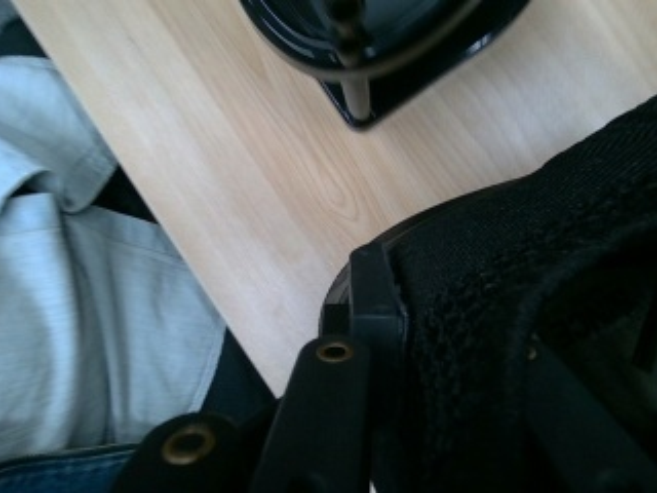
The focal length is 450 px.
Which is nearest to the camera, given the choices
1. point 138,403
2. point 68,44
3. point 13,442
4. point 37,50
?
point 13,442

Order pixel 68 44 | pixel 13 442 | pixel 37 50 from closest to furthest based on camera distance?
pixel 13 442
pixel 68 44
pixel 37 50

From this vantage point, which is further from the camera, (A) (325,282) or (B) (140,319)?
(B) (140,319)

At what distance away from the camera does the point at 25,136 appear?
37.3 cm

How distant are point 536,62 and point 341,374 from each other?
306mm

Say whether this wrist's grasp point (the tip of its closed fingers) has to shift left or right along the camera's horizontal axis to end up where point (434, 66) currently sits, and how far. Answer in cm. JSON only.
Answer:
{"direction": "right", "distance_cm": 5.4}

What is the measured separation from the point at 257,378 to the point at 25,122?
296mm

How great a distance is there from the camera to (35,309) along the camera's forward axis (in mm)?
329

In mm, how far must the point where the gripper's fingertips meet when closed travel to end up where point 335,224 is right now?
206

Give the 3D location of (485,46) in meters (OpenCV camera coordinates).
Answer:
(0.106, -0.135, 0.293)

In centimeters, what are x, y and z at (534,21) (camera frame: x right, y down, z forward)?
(14.2, -15.5, 29.7)

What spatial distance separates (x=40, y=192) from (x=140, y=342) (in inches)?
5.40

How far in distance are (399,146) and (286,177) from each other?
0.271ft

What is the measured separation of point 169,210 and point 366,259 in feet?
0.838

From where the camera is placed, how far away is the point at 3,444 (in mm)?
306

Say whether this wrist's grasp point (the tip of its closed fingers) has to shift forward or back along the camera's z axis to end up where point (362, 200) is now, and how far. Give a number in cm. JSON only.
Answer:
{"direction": "forward", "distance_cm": 20.2}

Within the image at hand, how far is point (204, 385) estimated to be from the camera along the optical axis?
0.400 meters

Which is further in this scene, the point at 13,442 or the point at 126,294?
the point at 126,294

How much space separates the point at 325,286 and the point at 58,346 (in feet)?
0.641

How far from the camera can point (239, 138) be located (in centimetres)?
32.4

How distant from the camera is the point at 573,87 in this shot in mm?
293

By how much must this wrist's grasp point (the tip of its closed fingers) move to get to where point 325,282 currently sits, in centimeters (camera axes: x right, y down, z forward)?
(-1.9, 1.9, 20.5)

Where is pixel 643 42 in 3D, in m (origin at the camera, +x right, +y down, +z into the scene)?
(0.215, -0.140, 0.287)

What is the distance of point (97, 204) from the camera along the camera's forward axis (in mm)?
390

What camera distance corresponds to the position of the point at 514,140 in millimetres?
299

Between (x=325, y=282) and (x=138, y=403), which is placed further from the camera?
(x=138, y=403)

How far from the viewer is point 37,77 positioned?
0.403m
